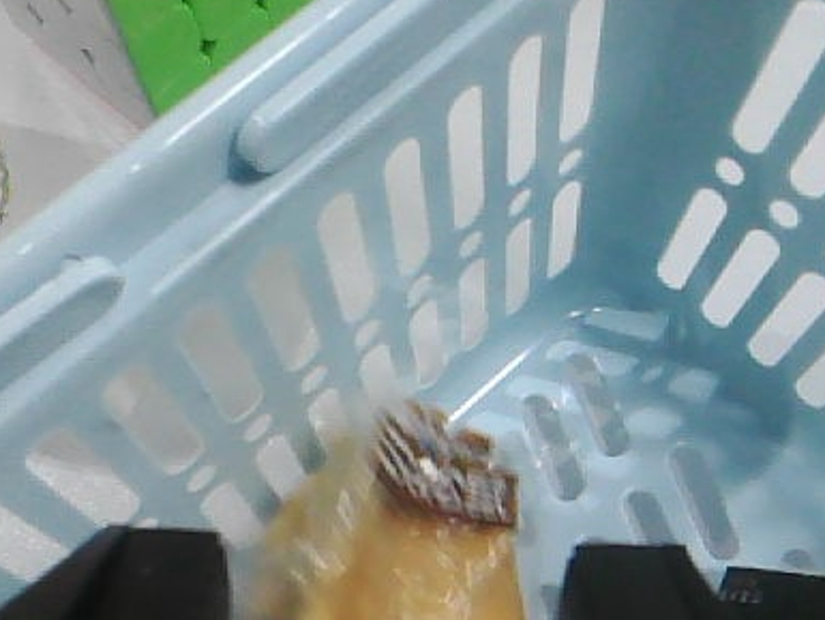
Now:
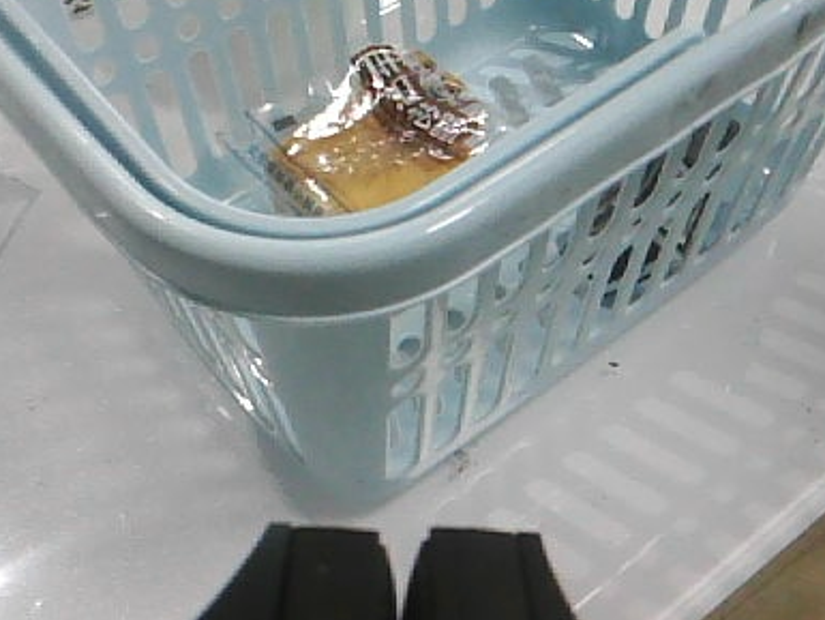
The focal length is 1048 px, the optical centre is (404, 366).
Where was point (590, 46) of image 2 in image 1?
[659, 335]
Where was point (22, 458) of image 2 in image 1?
out of view
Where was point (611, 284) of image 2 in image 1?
out of view
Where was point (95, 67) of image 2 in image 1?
out of view
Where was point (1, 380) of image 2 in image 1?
out of view
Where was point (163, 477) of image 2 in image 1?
out of view
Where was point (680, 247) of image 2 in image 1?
out of view
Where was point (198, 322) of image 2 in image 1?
out of view
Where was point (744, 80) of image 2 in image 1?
out of view
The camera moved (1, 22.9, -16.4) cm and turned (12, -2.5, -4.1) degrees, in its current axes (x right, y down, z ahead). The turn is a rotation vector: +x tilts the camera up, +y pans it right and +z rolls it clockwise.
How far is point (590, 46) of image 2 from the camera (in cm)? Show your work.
In image 1: (659, 335)
Lens distortion: small
Corrected for the turn = (659, 335) rotated by (-12, 2.5, 4.1) degrees = (707, 578)
Shift in y = 578 − 46 = 532 px
Pixels from centre = 578 − 366 = 212 px
Depth = (focal length × move down − pixels from centre × move ahead) / shift = (1048 × 22.9 − 212 × (-16.4)) / 532 = (23999.2 − (-3476.8)) / 532 = 27476 / 532 = 51.6 cm
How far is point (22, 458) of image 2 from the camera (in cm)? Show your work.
In image 1: out of view, so can't triangulate
Depth ≈ 41.0 cm
